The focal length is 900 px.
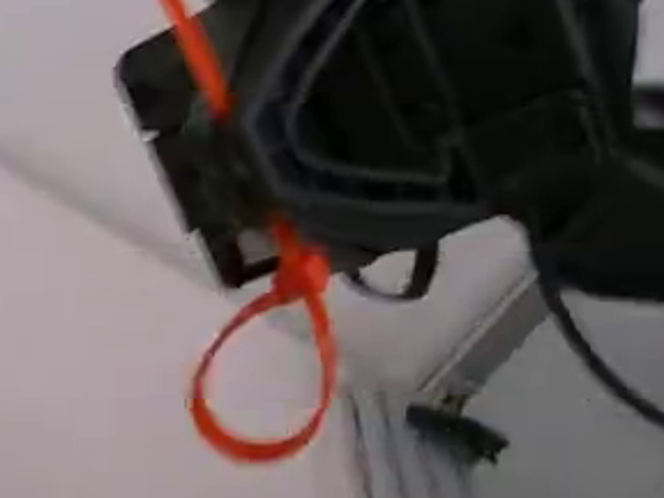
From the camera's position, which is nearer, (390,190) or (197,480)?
(390,190)

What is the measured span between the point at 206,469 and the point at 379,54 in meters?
0.519

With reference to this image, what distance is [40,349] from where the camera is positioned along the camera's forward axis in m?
0.651

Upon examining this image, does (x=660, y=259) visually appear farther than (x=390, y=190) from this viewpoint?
Yes

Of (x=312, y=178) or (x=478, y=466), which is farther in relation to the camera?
(x=478, y=466)

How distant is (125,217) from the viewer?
0.890 meters

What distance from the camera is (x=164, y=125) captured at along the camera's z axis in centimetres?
21.9

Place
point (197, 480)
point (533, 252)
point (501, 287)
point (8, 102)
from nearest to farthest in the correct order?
point (533, 252) < point (197, 480) < point (8, 102) < point (501, 287)

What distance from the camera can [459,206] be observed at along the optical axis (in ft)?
0.643

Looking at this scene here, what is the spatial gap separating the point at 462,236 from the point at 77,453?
0.468 metres

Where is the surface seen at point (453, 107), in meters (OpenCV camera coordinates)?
(0.026, -0.031, 0.208)

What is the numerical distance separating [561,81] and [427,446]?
2.249ft

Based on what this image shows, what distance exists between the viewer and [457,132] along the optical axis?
0.202 metres

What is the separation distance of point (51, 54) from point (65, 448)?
0.405 m

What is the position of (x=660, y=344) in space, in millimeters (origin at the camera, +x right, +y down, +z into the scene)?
(329, 100, 959)

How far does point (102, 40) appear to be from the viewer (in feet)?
2.688

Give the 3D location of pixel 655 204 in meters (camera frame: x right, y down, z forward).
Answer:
(0.096, -0.013, 0.287)

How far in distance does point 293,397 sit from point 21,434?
327 mm

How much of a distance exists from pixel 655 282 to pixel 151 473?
411 mm

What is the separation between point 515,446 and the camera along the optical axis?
1.027 m

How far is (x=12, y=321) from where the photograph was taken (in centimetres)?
65.7

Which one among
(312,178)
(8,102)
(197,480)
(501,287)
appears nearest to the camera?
(312,178)

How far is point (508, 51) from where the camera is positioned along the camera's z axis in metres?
0.212
